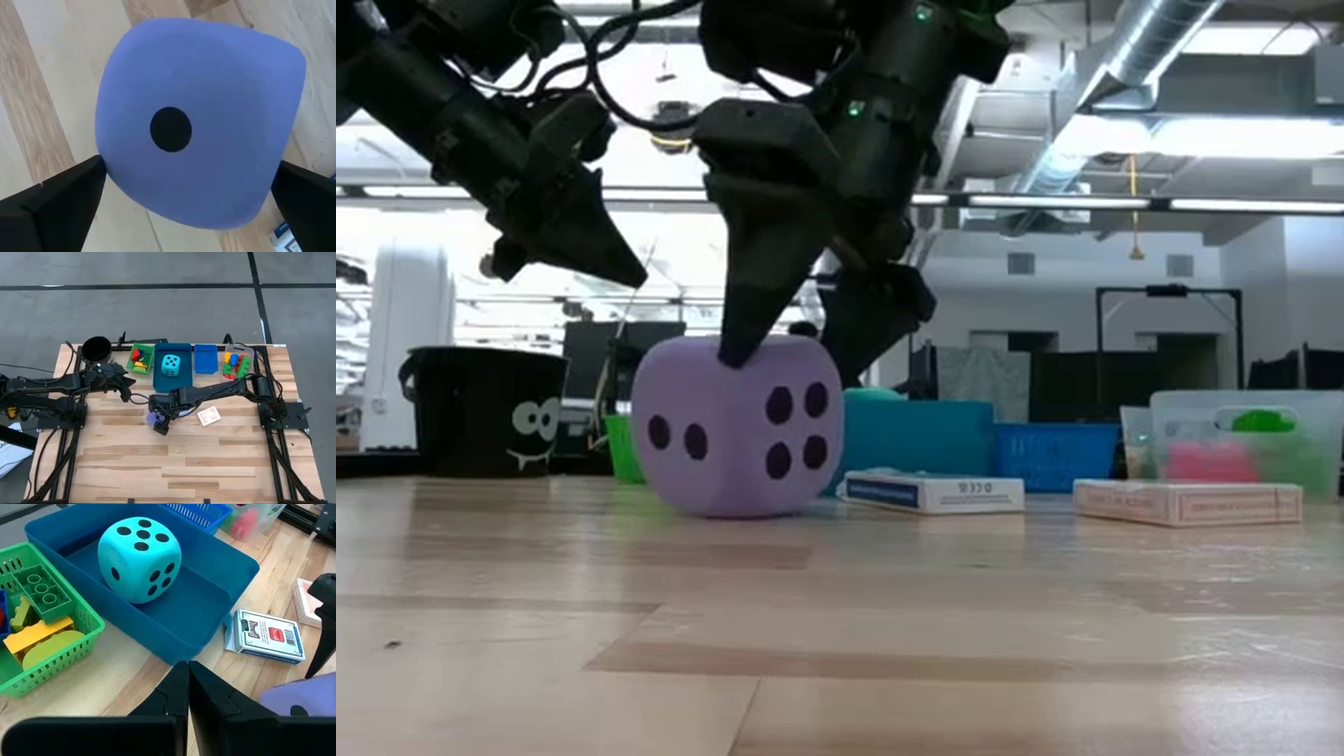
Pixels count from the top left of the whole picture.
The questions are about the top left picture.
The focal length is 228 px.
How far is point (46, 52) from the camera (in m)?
0.190
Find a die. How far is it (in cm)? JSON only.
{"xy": [198, 118], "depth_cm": 8.4}
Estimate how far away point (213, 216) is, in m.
0.089
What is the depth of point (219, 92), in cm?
8.1
